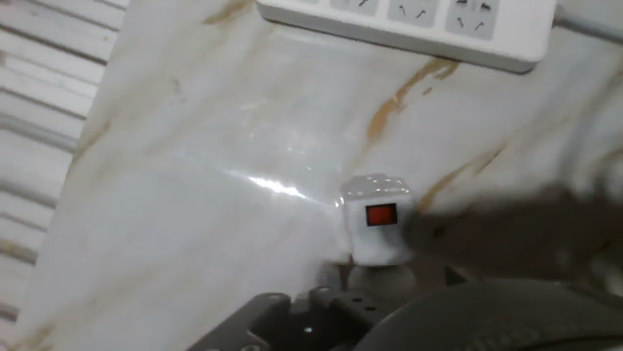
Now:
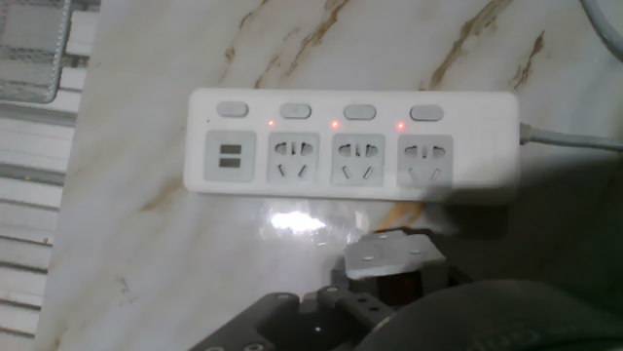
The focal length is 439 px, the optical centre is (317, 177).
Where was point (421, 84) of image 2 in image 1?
out of view
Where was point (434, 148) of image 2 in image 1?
[482, 5]
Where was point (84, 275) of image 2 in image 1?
[140, 71]
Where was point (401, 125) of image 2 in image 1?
out of view
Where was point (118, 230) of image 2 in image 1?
[179, 37]
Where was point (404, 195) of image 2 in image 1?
[449, 39]
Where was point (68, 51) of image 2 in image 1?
out of view
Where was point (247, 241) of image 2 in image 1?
[296, 68]
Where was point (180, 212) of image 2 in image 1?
[240, 31]
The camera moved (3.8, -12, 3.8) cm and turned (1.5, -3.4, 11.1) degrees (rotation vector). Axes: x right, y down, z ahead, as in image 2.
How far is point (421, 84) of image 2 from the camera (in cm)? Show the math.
In image 1: out of view, so can't triangulate
Estimated depth ≈ 31.0 cm
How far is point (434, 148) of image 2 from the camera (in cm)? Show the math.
In image 1: (482, 5)
Lens distortion: small
Corrected for the turn = (482, 5) rotated by (-1.5, 3.4, -11.1) degrees = (474, -17)
Parallax in y = -17 - 148 = -165 px
Pixels from centre = -17 - 177 = -194 px
Depth = (focal length * move down - pixels from centre * move ahead) / parallax = (439 * (-12) - (-194) * 3.8) / (-165) = (-5268 - (-737.2)) / (-165) = -4530.8 / (-165) = 27.5 cm
